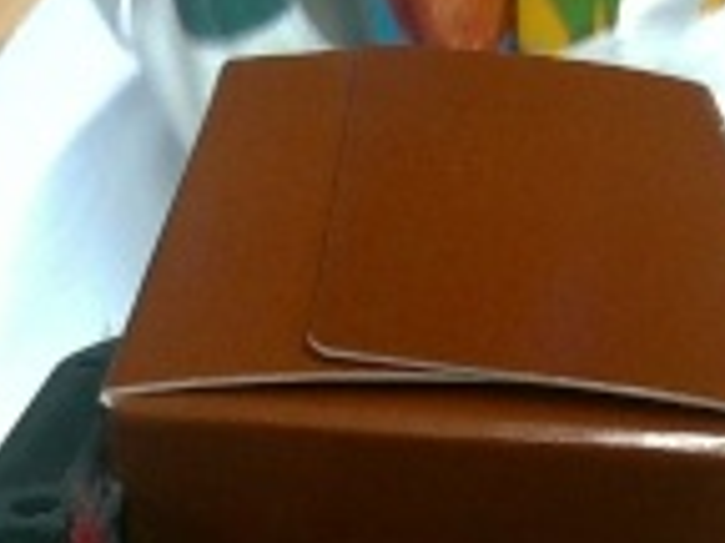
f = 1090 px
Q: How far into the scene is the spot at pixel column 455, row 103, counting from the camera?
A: Maybe 4.8 inches.
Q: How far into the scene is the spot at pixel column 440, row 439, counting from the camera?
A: Maybe 2.9 inches.
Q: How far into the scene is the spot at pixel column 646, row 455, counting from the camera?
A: Maybe 2.9 inches.
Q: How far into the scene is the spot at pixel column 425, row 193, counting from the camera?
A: Maybe 3.9 inches.
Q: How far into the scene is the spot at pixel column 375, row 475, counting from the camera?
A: Maybe 3.0 inches.
